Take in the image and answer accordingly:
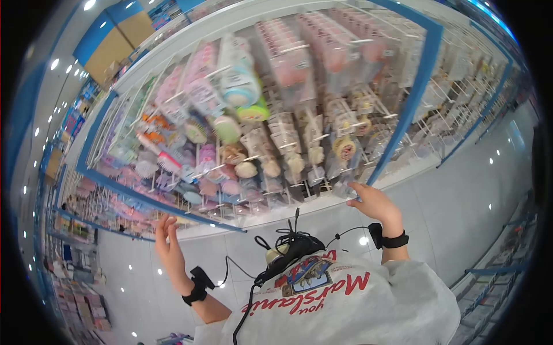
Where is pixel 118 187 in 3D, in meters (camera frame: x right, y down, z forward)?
(-0.756, 0.100, 0.586)

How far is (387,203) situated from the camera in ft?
1.065

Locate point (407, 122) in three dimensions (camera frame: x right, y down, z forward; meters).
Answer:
(0.409, -0.137, 0.426)

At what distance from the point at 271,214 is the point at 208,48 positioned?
1.217 metres

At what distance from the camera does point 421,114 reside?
1.947ft

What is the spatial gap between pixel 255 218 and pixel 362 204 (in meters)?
1.104

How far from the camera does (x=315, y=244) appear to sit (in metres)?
0.479

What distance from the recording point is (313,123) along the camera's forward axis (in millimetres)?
515

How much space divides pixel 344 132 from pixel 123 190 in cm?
97.6

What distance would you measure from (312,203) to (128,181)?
1239mm

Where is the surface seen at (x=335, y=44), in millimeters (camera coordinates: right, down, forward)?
(128, -266, 300)

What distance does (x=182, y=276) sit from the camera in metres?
0.286

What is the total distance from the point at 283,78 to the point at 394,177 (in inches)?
48.39

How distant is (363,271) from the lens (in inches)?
9.16

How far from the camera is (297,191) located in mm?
1164

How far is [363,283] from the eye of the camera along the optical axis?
20.0cm

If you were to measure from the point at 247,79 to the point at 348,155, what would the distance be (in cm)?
48.2

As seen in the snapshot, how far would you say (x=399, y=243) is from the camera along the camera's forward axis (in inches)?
11.75
